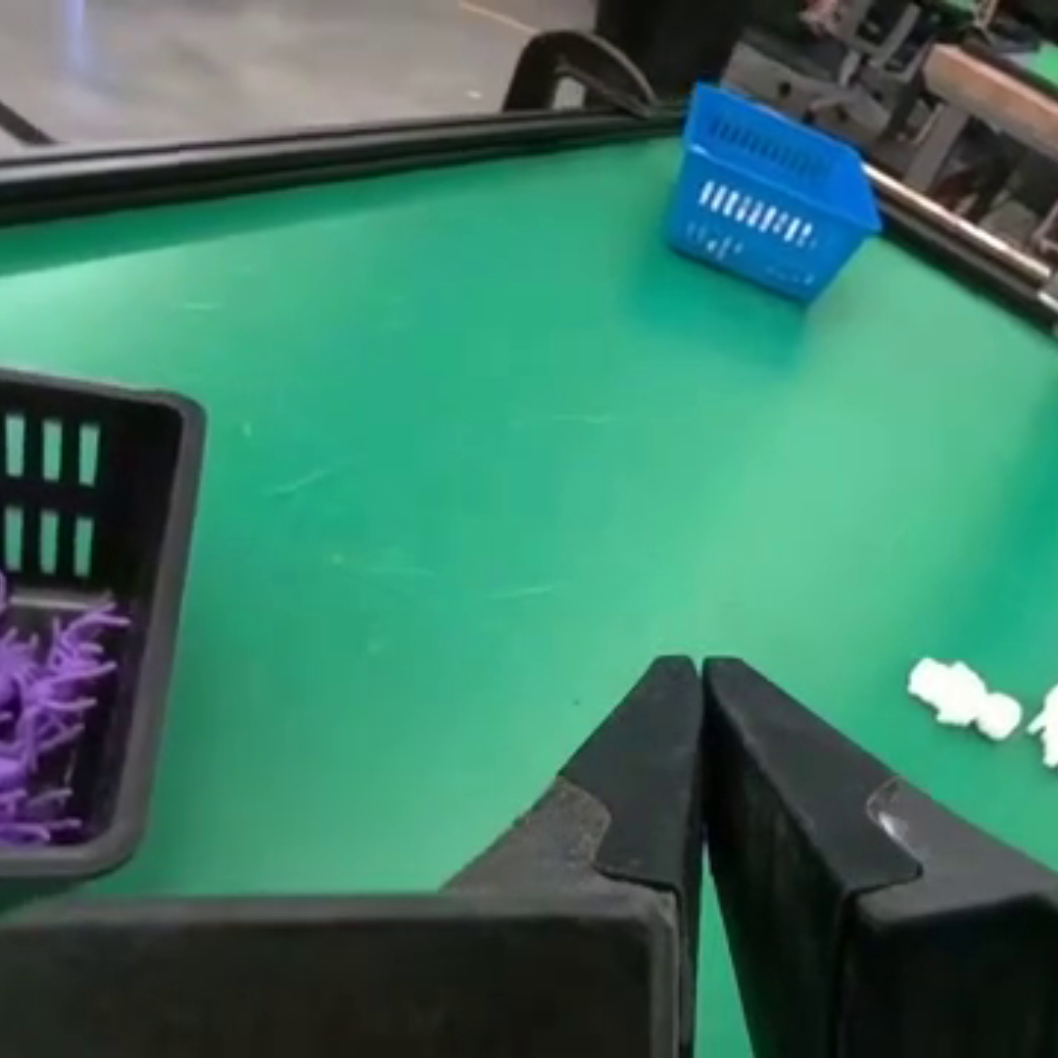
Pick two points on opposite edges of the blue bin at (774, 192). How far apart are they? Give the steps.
True size ≈ 10.8 cm
Opposite edges: (683, 162), (867, 239)
Size in the image = √((867 − 683)² + (239 − 162)²) = 199 px
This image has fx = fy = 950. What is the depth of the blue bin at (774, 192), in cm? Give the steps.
Depth = focal length × true size ÷ size in the image = 950 × 10.8 ÷ 199 = 51.6 cm
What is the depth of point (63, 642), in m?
0.185
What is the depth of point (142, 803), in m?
0.137
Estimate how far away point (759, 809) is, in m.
0.077
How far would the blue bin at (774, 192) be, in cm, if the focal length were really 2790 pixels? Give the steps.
Depth = focal length × true size ÷ size in the image = 2790 × 10.8 ÷ 199 = 151.4 cm
